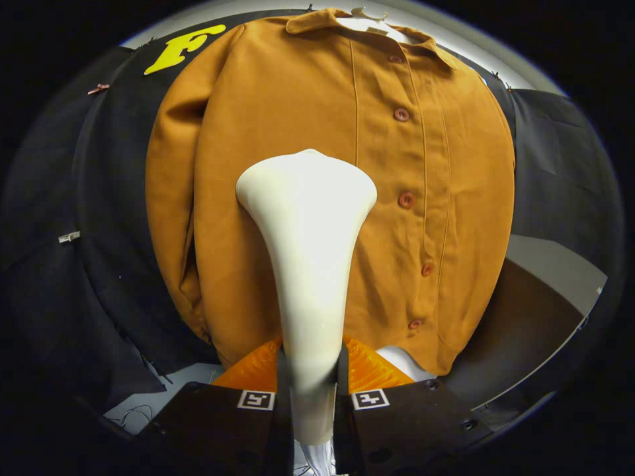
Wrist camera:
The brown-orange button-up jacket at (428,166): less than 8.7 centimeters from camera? no
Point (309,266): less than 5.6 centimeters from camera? no
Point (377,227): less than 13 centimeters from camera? no
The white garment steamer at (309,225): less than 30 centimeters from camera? yes
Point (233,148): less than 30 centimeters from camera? yes
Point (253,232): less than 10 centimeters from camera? no
